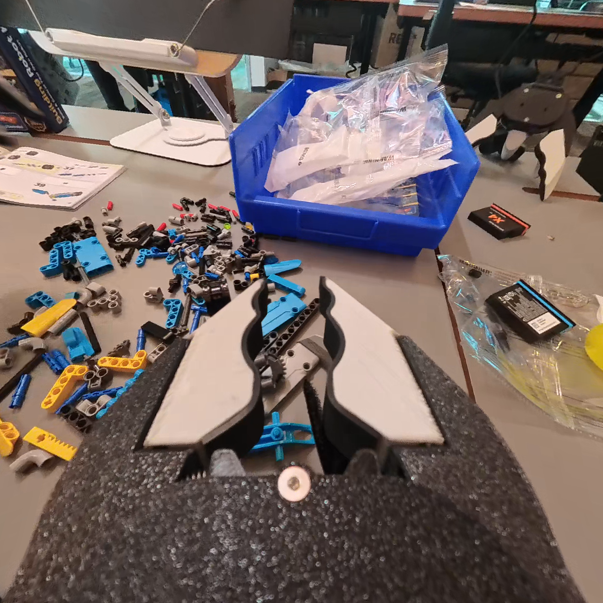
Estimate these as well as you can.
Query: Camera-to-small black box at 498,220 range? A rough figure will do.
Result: 34 cm
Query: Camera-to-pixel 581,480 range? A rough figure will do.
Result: 17 cm
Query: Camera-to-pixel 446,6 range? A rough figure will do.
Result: 42 cm
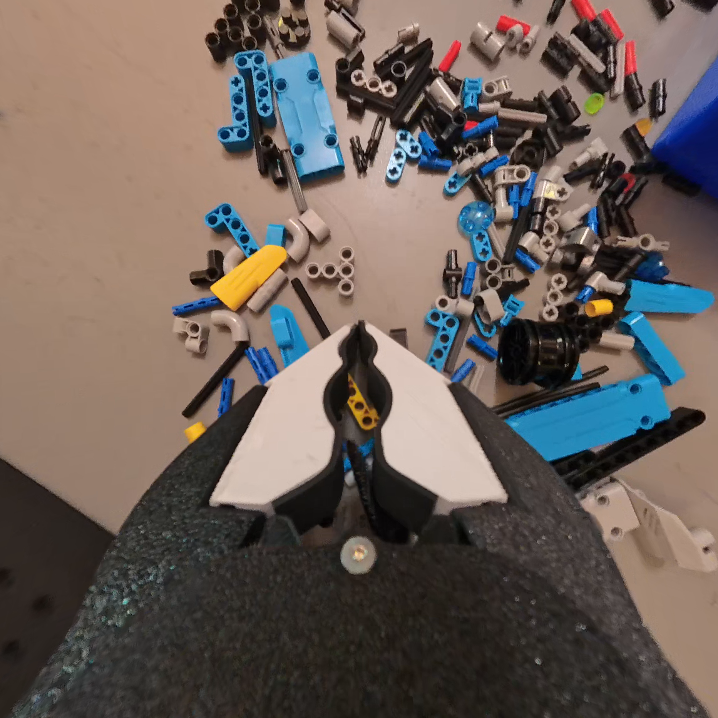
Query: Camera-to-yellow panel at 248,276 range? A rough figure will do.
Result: 15 cm
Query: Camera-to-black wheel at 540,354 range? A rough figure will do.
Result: 13 cm
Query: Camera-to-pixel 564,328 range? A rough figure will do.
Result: 13 cm
